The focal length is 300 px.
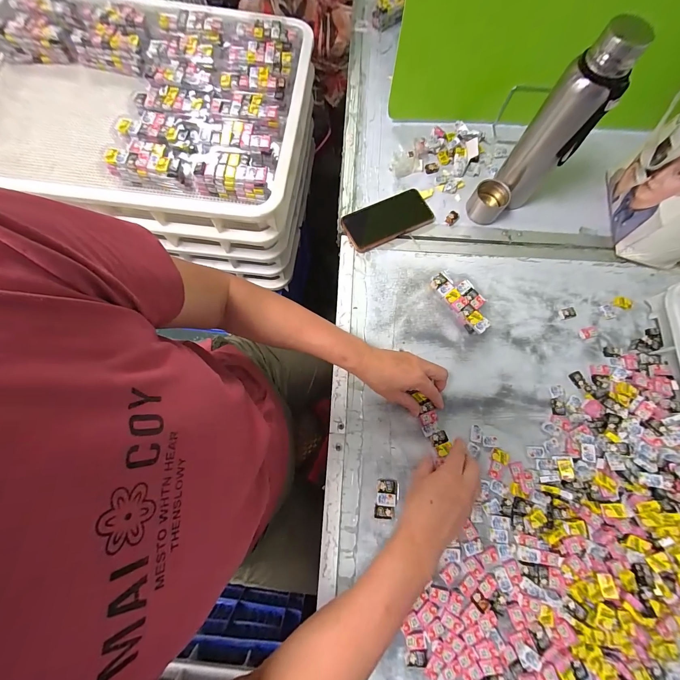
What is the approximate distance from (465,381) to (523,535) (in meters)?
0.23

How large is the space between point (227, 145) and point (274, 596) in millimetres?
998

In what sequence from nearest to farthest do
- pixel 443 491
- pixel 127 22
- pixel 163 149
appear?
pixel 443 491 → pixel 163 149 → pixel 127 22

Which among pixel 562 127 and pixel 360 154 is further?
pixel 360 154

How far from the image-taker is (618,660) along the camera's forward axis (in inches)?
15.18

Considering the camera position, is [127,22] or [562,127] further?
[127,22]

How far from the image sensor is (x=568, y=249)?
567mm

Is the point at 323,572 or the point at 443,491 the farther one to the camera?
the point at 323,572

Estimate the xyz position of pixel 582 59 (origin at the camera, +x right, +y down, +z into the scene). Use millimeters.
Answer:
(304, -351, 380)

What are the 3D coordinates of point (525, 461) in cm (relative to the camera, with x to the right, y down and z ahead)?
(28.3, 18.6, 46.4)

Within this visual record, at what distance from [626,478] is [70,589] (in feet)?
2.03

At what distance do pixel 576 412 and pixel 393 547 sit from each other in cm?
36.3

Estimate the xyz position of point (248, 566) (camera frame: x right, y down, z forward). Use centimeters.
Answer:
(-14.7, 36.5, 49.1)

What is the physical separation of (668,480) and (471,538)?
28.4cm

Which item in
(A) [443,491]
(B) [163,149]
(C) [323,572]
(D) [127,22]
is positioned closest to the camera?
(A) [443,491]

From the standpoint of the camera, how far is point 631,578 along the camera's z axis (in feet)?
1.33

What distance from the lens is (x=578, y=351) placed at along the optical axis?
51.4 cm

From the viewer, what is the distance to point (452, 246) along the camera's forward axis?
1.873 ft

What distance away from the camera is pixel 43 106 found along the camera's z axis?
0.57 metres

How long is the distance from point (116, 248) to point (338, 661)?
0.42 meters

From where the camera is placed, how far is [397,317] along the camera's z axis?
532 millimetres

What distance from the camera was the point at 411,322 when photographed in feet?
1.74

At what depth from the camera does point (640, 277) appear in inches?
21.84
